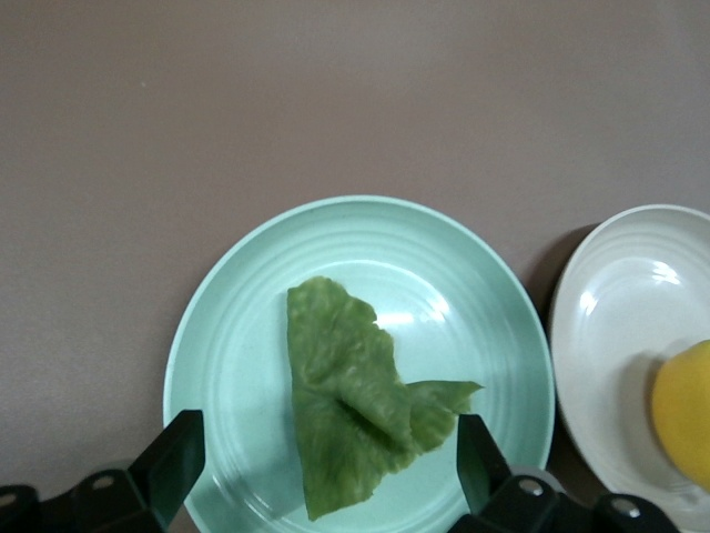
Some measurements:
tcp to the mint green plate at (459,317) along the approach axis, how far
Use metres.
Something like 0.084 m.
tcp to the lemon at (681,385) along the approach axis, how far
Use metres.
Something like 0.075 m.
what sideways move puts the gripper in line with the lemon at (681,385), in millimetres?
My estimate is 191 mm right.
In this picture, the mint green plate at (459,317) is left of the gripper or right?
The answer is right.
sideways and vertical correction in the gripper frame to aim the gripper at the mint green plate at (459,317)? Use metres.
Shift 0.068 m right and 0.029 m up.
